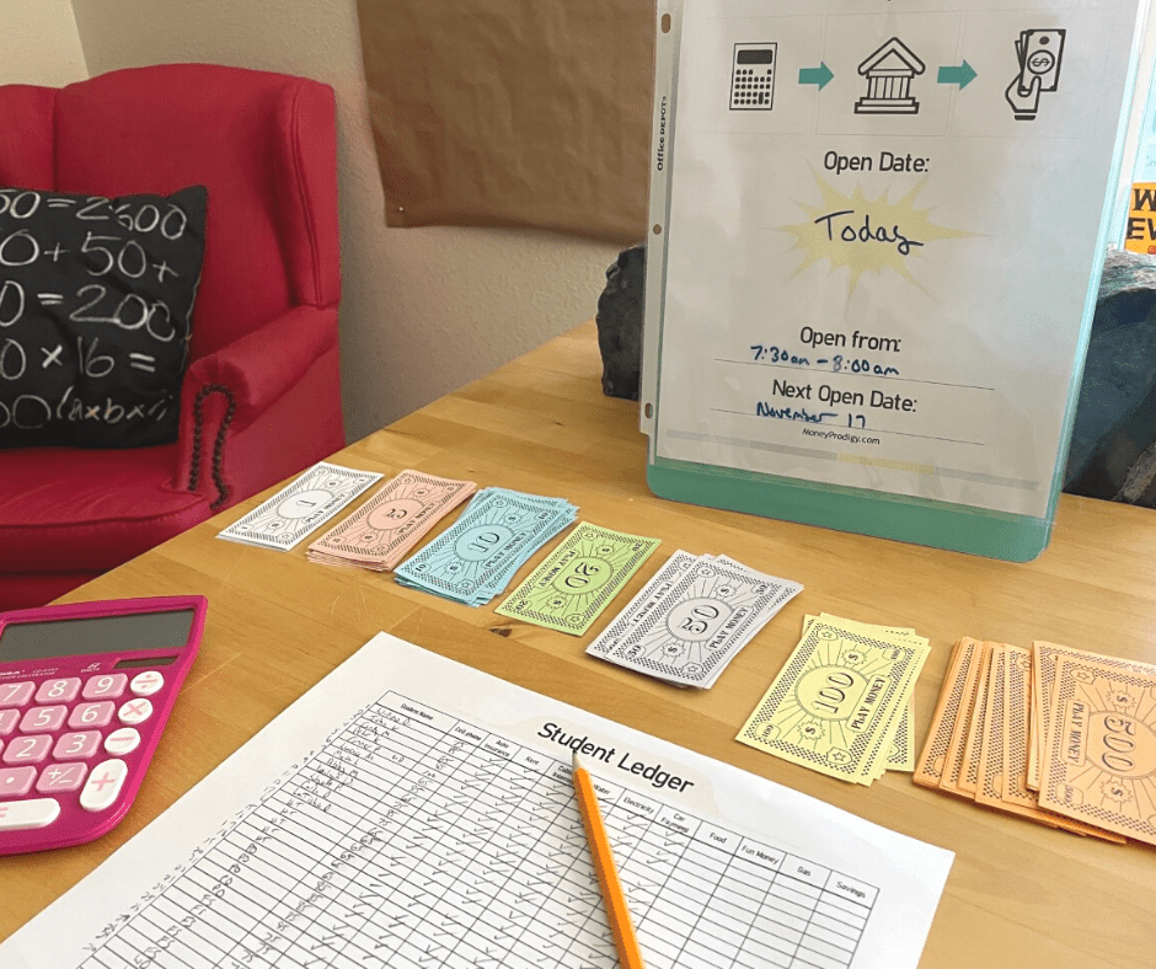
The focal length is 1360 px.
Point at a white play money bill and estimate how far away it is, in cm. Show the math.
Location: (702, 624)
Edge pixels: (621, 665), (793, 582)
Size in the image = √((793 − 621)² + (665 − 582)²) = 191 px
Real size ≈ 9.9 cm
Distance from the camera = focal length × real size ÷ size in the image = 1360 × 9.9 ÷ 191 = 70.5 cm
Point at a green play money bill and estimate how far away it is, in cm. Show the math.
Location: (578, 578)
Edge pixels: (512, 617), (658, 539)
Size in the image = √((658 − 512)² + (617 − 539)²) = 166 px
Real size ≈ 9.1 cm
Distance from the camera = focal length × real size ÷ size in the image = 1360 × 9.1 ÷ 166 = 74.6 cm
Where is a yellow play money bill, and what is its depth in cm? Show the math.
Location: (836, 701)
Edge pixels: (770, 753), (922, 642)
Size in the image = √((922 − 770)² + (753 − 642)²) = 188 px
Real size ≈ 9.1 cm
Distance from the camera = focal length × real size ÷ size in the image = 1360 × 9.1 ÷ 188 = 65.8 cm
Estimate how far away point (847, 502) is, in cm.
77.3
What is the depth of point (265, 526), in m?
0.80
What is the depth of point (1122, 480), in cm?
79.8
